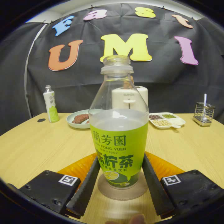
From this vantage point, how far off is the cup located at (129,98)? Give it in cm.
8.8 centimetres
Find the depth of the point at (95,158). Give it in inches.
4.9 inches
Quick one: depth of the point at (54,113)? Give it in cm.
46.0 centimetres
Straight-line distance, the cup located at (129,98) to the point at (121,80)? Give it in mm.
22 millimetres
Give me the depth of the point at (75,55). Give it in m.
0.570 metres
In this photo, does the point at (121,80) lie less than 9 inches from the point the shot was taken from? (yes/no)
yes
